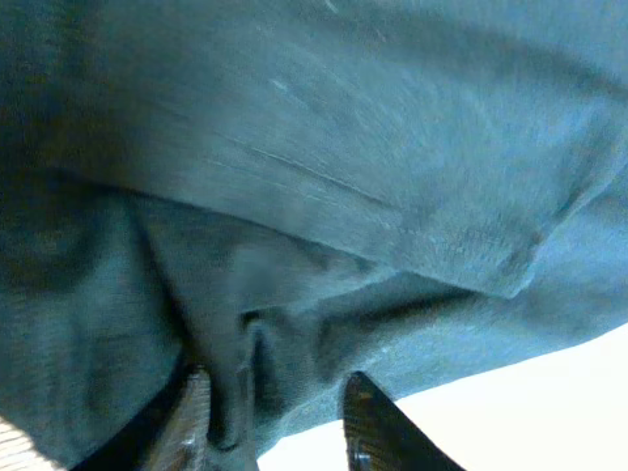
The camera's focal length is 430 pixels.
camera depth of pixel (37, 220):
10cm
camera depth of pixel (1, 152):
10cm
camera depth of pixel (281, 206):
12cm
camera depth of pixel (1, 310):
10cm
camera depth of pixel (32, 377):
11cm
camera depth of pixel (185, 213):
12cm
